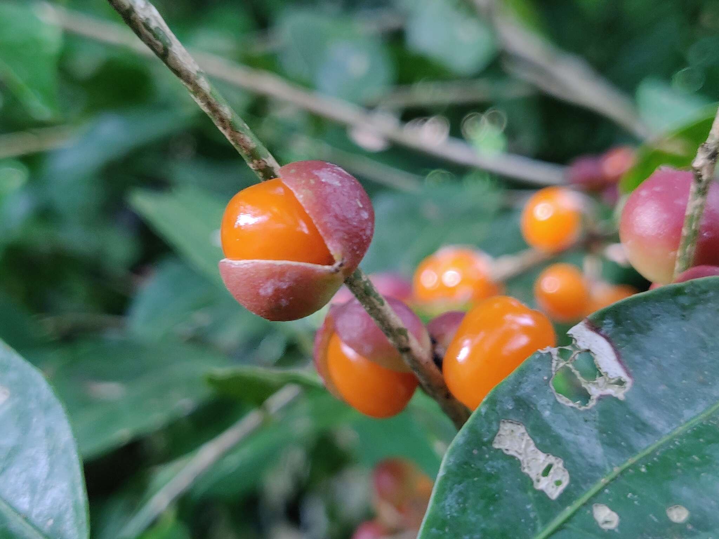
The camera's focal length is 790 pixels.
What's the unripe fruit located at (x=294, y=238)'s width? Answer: Close to 16 mm.
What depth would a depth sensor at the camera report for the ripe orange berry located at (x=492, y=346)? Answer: Close to 84 mm.
